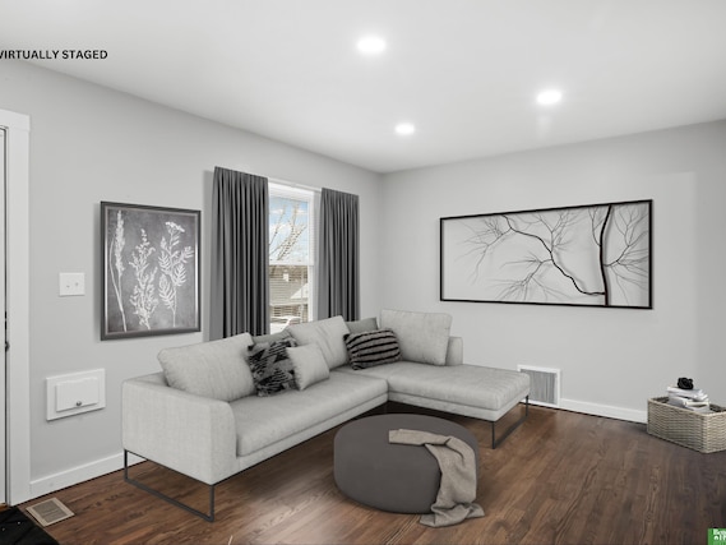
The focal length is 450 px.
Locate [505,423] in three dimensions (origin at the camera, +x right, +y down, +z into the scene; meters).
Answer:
(1.26, 1.33, 4.01)

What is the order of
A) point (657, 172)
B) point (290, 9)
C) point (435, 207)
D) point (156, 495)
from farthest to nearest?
point (435, 207)
point (657, 172)
point (156, 495)
point (290, 9)

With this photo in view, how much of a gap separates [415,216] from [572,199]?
1.78 meters

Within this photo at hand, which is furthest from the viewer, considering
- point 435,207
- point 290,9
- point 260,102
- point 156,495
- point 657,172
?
point 435,207

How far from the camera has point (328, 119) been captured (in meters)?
3.74

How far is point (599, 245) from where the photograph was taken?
426cm

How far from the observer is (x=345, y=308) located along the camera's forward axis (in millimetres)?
5113

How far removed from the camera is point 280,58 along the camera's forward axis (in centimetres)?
266

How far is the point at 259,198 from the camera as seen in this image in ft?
13.4

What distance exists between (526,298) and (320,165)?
2574 mm

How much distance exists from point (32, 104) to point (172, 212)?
1.05 metres

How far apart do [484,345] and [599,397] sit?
1.19 meters

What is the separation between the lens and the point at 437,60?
269 centimetres

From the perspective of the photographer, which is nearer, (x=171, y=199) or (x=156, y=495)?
(x=156, y=495)

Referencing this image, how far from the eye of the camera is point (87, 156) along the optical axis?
297 centimetres

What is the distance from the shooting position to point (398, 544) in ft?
7.11

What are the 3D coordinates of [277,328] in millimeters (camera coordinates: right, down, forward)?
(-849, 557, 4515)

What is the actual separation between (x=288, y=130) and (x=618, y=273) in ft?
10.7

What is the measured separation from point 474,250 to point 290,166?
2177 millimetres

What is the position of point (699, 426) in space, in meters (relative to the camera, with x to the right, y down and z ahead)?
(2.48, 1.14, 3.35)

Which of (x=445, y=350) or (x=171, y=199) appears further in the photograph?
(x=445, y=350)

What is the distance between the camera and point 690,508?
253 centimetres

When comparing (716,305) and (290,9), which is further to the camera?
(716,305)
